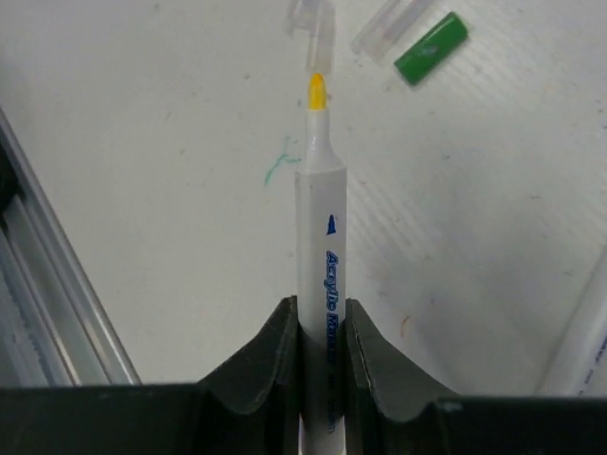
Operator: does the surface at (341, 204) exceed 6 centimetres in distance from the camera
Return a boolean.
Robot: True
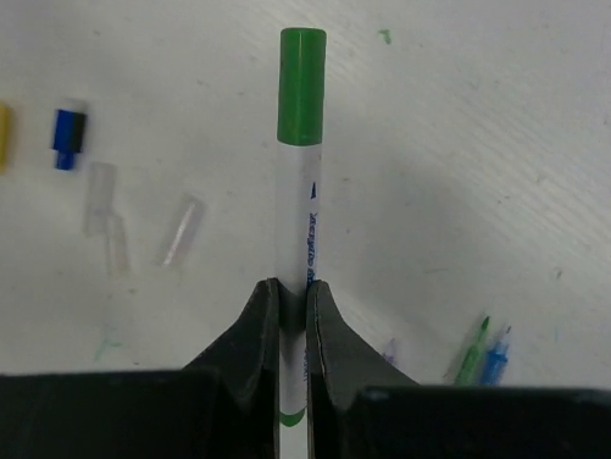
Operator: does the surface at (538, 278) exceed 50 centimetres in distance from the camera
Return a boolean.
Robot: False
